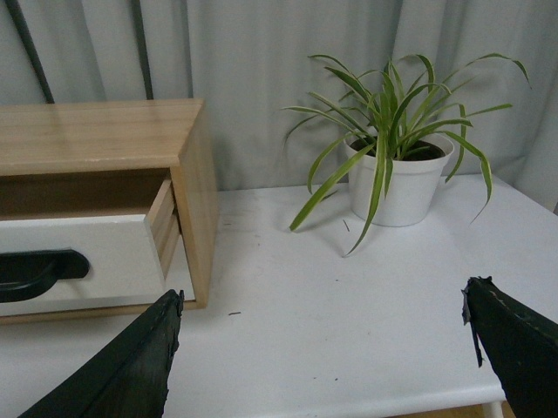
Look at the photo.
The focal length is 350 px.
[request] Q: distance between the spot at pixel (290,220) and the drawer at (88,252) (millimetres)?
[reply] 422 millimetres.
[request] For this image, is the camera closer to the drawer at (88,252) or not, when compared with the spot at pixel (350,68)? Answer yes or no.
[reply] Yes.
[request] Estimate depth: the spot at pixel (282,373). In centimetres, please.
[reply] 37.8 centimetres.
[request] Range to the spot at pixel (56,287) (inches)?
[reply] 10.8 inches.
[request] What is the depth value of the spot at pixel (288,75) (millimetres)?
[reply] 626 millimetres.
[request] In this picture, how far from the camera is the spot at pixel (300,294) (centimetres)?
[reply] 48.1 centimetres.
